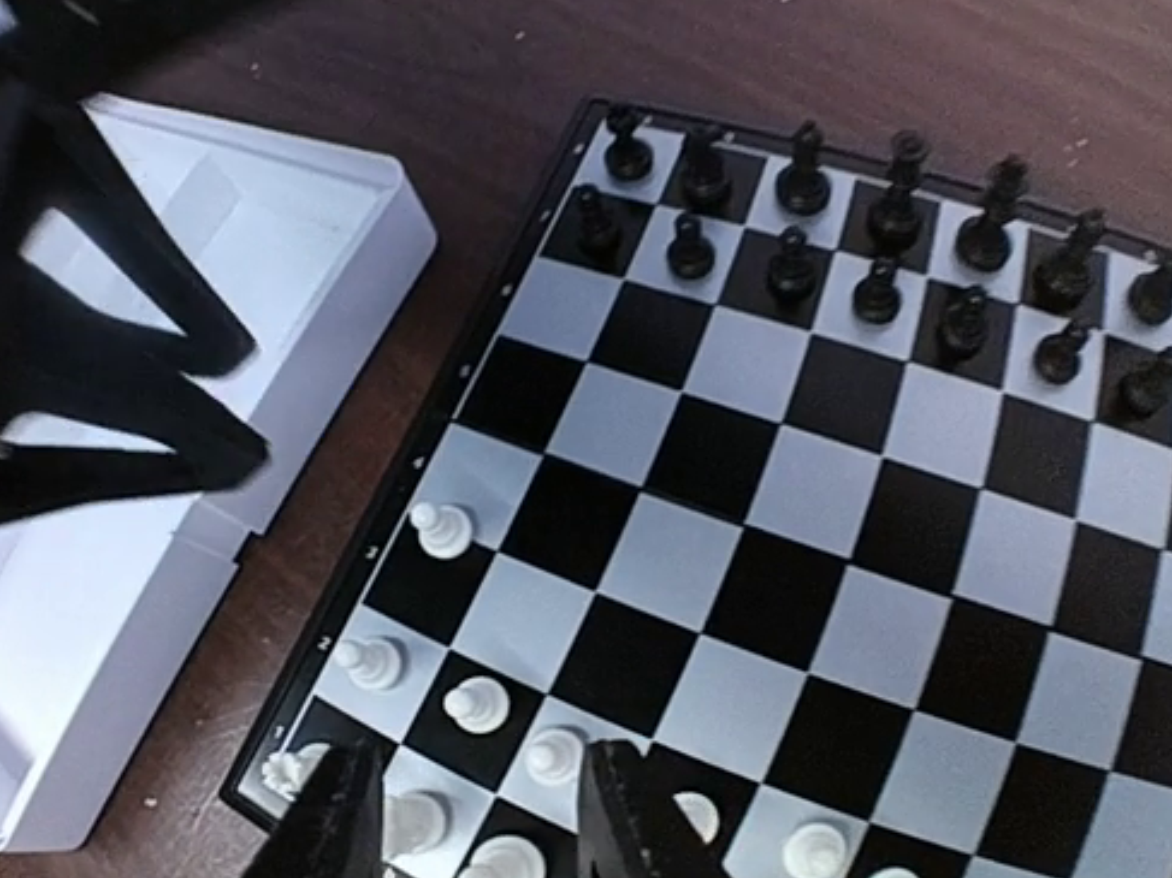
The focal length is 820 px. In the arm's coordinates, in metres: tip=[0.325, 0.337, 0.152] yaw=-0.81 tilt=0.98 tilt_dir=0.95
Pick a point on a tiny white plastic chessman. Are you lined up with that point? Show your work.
Tiny white plastic chessman: pixel (506, 874)
Spot straight below the gripper: (613, 780)
Gap right in the image ≈ -0.027 m
Gap up in the image ≈ -0.024 m
Image right, in the arm's axes = (cos(yaw), sin(yaw)) = (cos(-0.81), sin(-0.81)) = (0.689, -0.724)
Image up, in the arm's axes = (-sin(yaw), cos(yaw)) = (0.724, 0.689)
Move = gap right × image right + gap up × image up = -0.027 × (0.689, -0.724) + (-0.024) × (0.724, 0.689) = (-0.036, 0.003) m
Goal = tip + move = (0.325, 0.337) + (-0.036, 0.003) = (0.289, 0.340) m
Distance to move = √((-0.036)² + 0.003²) = 0.036 m
Lined up (within 0.02 m)? 0.036 ≥ 0.02, so no
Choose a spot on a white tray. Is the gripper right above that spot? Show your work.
White tray: pixel (18, 650)
Spot straight below the gripper: (613, 780)
Gap right in the image ≈ -0.230 m
Gap up in the image ≈ 0.041 m
Image right, in the arm's axes = (cos(yaw), sin(yaw)) = (cos(-0.81), sin(-0.81)) = (0.689, -0.724)
Image up, in the arm's axes = (-sin(yaw), cos(yaw)) = (0.724, 0.689)
Move = gap right × image right + gap up × image up = -0.230 × (0.689, -0.724) + 0.041 × (0.724, 0.689) = (-0.129, 0.195) m
Goal = tip + move = (0.325, 0.337) + (-0.129, 0.195) = (0.196, 0.532) m
Distance to move = √((-0.129)² + 0.195²) = 0.234 m
Lined up (within 0.02 m)? 0.234 ≥ 0.02, so no
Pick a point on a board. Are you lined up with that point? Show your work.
Board: pixel (884, 590)
Spot straight below the gripper: (613, 780)
Gap right in the image ≈ 0.078 m
Gap up in the image ≈ 0.042 m
Image right, in the arm's axes = (cos(yaw), sin(yaw)) = (cos(-0.81), sin(-0.81)) = (0.689, -0.724)
Image up, in the arm's axes = (-sin(yaw), cos(yaw)) = (0.724, 0.689)
Move = gap right × image right + gap up × image up = 0.078 × (0.689, -0.724) + 0.042 × (0.724, 0.689) = (0.084, -0.028) m
Goal = tip + move = (0.325, 0.337) + (0.084, -0.028) = (0.409, 0.309) m
Distance to move = √(0.084² + (-0.028)²) = 0.089 m
Lined up (within 0.02 m)? 0.089 ≥ 0.02, so no
